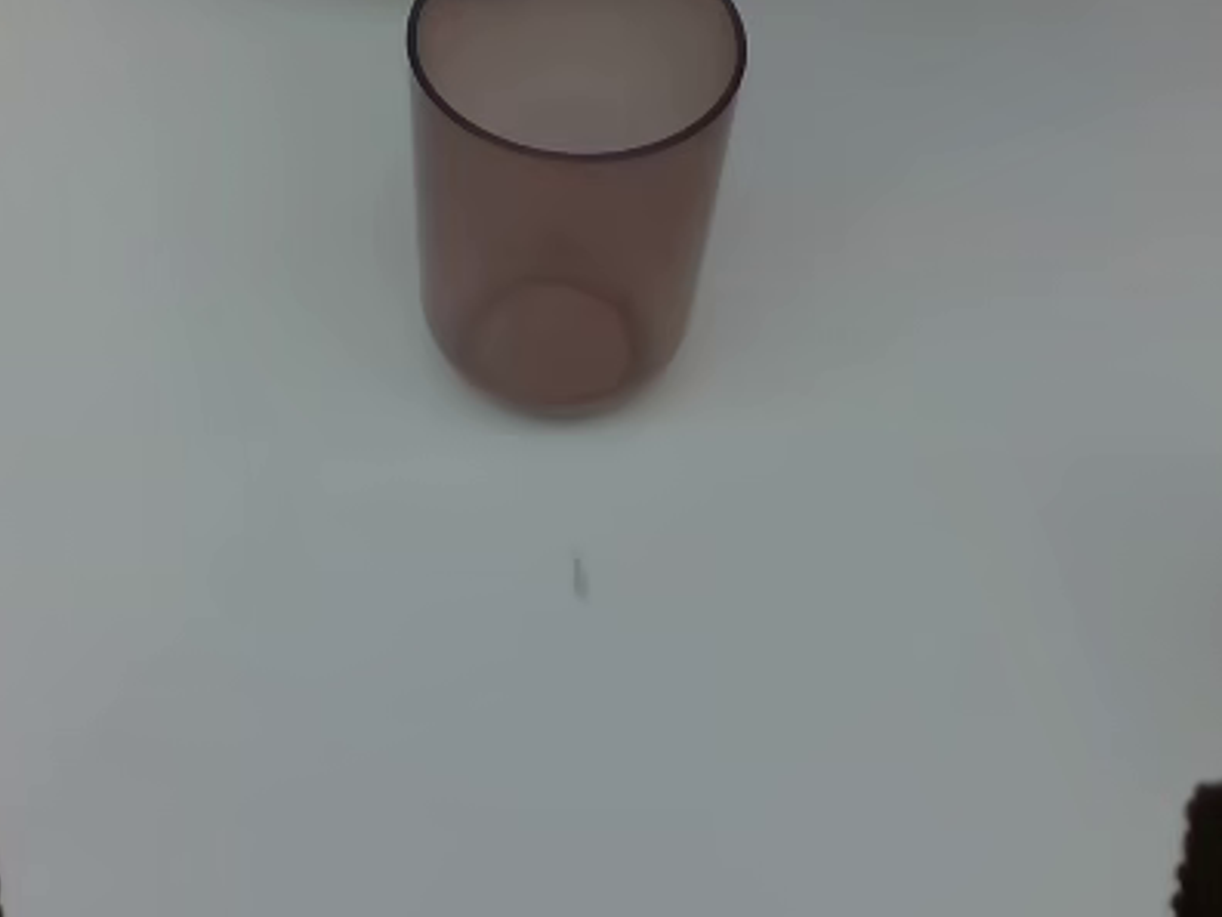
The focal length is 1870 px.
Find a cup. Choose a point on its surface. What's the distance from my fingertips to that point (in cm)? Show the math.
Where the fingertips would meet: pixel (586, 855), depth: about 12.4 cm
Cup: pixel (575, 54), depth: about 39.8 cm
Forward = object depth - fingertip depth = 39.8 - 12.4 = 27.4 cm
Right of the fingertips: about 0.5 cm
Down from the fingertips: about -10.4 cm
Straight-line distance = sqrt(forward^2 + right^2 + down^2) = sqrt(27.4^2 + 0.5^2 + (-10.4)^2) = 29.3 cm
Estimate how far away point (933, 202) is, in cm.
48.3
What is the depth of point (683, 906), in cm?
36.3
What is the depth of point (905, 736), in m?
0.389
